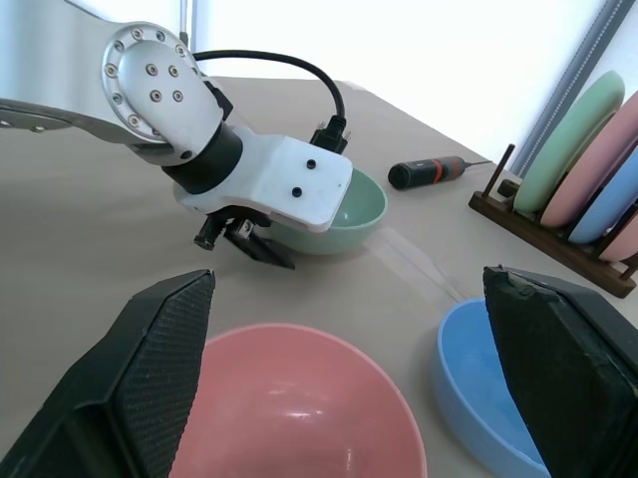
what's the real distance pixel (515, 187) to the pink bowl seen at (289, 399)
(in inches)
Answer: 19.0
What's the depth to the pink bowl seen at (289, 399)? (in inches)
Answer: 9.9
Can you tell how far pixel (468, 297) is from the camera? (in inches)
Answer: 15.2
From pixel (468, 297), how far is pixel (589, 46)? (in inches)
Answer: 35.2
